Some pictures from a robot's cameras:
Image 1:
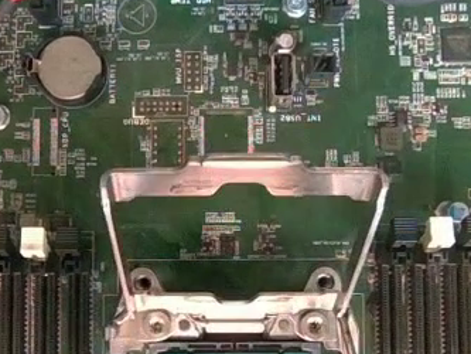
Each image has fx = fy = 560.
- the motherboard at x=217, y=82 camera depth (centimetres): 18.0
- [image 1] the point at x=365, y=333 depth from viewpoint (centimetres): 17.0
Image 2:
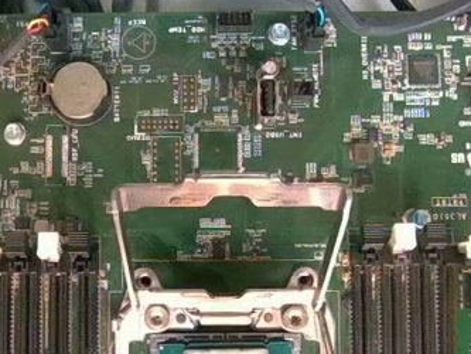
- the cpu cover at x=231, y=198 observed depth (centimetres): 19.6
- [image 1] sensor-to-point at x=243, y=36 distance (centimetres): 18.2
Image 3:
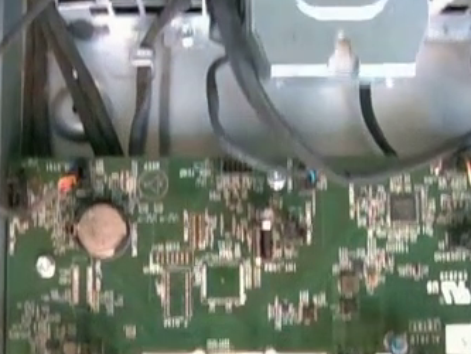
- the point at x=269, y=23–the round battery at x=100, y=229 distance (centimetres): 11.0
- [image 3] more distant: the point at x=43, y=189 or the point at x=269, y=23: point at x=43, y=189
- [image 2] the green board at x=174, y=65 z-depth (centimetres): 20.3
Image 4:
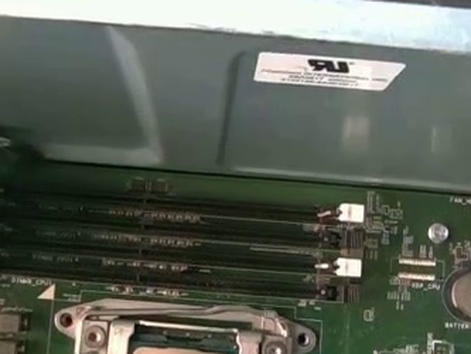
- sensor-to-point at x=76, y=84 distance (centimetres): 14.5
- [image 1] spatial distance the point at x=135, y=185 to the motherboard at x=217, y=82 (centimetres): 4.1
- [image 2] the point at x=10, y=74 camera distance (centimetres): 19.9
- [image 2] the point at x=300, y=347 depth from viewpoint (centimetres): 18.8
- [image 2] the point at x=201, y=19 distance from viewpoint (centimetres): 20.6
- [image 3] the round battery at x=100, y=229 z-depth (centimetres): 22.0
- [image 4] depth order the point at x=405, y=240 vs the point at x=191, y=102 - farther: point at x=405, y=240
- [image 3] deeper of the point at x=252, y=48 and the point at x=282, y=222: point at x=282, y=222
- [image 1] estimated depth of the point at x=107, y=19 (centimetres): 18.1
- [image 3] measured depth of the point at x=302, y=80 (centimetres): 15.9
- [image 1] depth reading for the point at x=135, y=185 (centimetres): 17.3
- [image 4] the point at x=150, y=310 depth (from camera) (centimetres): 21.4
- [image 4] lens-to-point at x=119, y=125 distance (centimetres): 17.5
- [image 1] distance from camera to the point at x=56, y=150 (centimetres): 17.4
